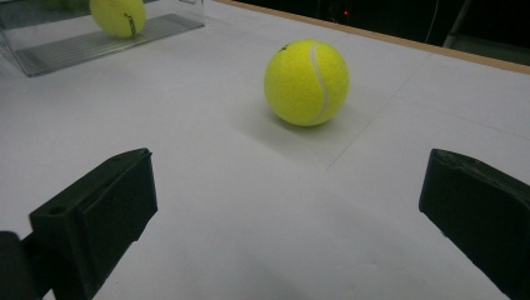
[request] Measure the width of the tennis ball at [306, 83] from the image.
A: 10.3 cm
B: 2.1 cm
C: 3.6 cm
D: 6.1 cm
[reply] D
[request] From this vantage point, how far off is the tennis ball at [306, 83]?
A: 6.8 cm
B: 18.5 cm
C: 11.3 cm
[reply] B
